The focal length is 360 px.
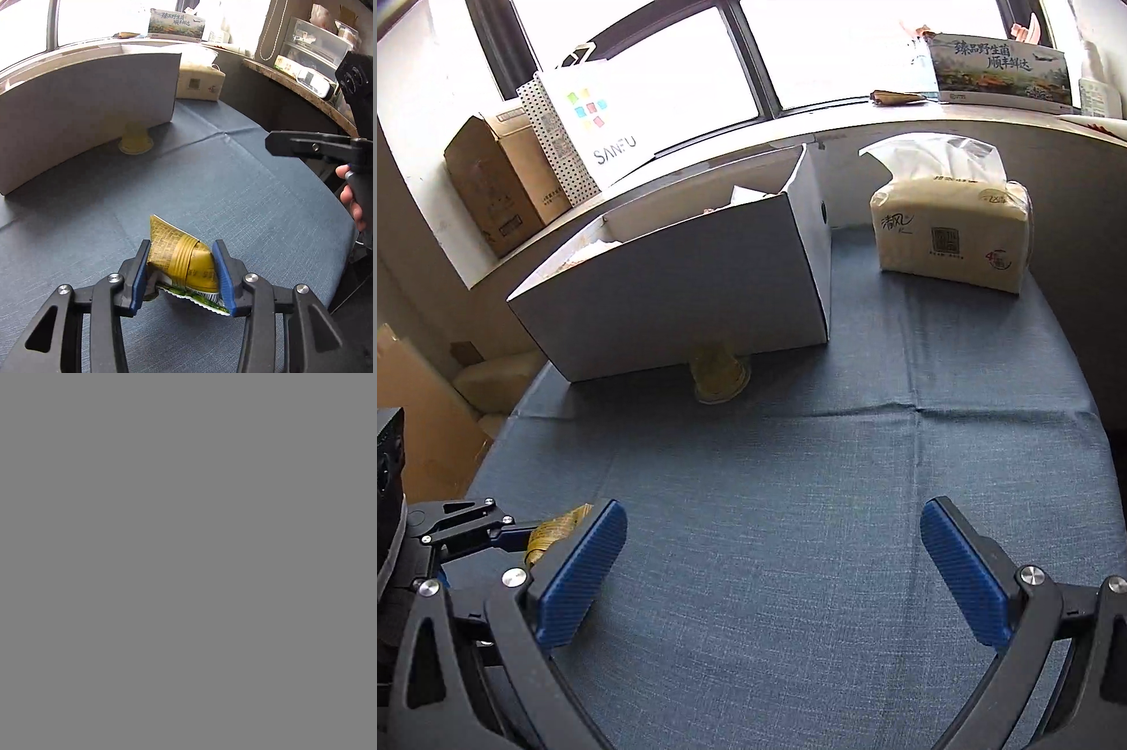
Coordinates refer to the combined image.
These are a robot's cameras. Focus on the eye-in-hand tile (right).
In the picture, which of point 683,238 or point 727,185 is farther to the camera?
point 727,185

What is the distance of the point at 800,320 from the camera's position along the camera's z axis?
0.832 feet

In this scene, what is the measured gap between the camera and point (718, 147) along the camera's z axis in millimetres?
493

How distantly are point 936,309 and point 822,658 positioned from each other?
9.93 inches

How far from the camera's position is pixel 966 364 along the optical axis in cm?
20.6

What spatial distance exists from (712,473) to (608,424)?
125 mm

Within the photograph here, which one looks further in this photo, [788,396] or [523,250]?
[523,250]

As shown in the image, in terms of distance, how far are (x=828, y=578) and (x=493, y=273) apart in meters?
0.887

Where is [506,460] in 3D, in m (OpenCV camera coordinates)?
(-0.270, 0.088, 0.311)

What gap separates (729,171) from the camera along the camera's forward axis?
36.3 cm

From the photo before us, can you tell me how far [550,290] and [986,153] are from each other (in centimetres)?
36.4

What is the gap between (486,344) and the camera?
2.925 feet

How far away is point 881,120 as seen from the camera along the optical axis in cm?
31.8

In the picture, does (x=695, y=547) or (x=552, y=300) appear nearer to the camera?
(x=695, y=547)

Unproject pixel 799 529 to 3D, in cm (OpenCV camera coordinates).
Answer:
(2.4, 8.1, 17.2)

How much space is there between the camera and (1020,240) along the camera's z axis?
7.80 inches

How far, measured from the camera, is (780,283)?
0.234m

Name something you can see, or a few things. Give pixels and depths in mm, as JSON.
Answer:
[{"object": "tissue pack", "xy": [949, 231], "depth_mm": 237}]
